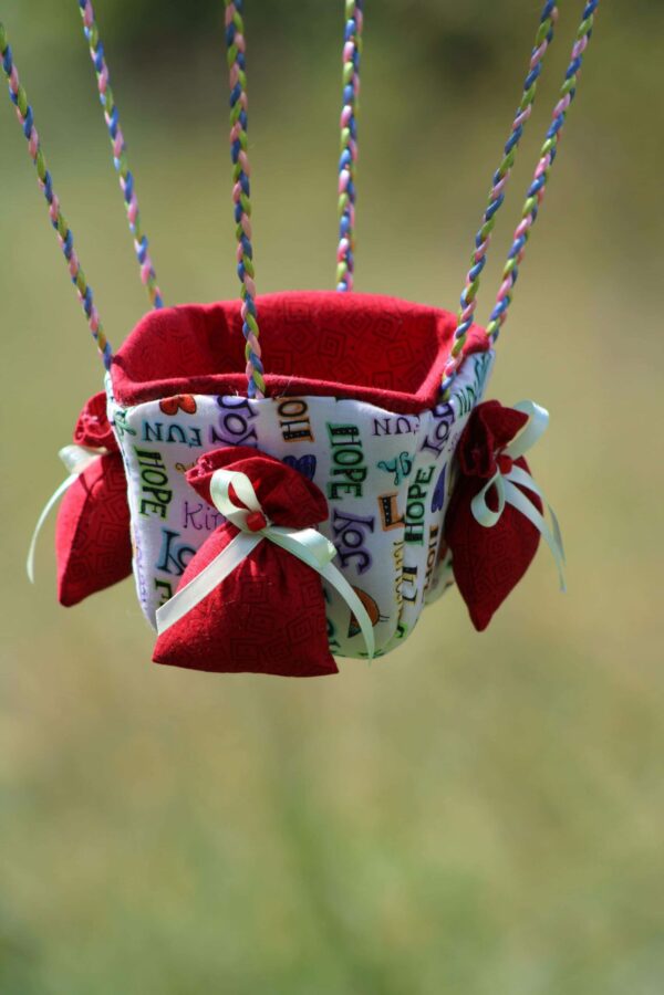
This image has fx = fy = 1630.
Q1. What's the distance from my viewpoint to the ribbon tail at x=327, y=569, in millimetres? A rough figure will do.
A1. approx. 523 mm

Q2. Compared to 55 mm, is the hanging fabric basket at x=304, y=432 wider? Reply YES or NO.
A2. YES

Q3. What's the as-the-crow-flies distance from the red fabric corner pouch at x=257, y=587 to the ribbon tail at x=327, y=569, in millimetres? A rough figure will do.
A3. approx. 24 mm

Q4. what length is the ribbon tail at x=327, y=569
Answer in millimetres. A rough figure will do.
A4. approx. 50 mm

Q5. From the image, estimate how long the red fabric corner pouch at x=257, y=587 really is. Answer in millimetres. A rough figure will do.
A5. approx. 69 mm

